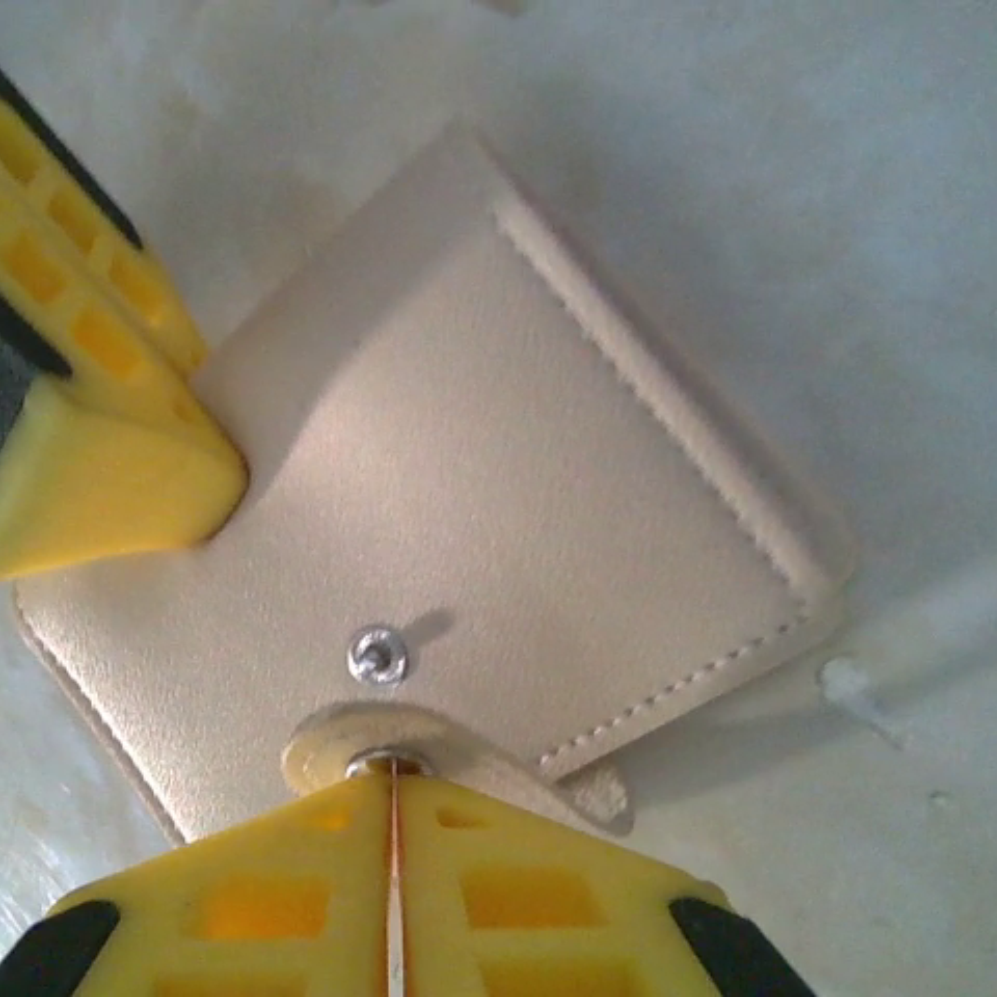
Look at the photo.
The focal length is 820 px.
Q: How far forward until the jaws are level with the tan card holder at [499, 476]?
A: 2.2 centimeters
Q: From the jaws, how far left or right is the tan card holder at [499, 476]?
A: right by 1.3 centimeters
Q: To aim the TCP right at the tan card holder at [499, 476], is that up or down in the image?
A: up
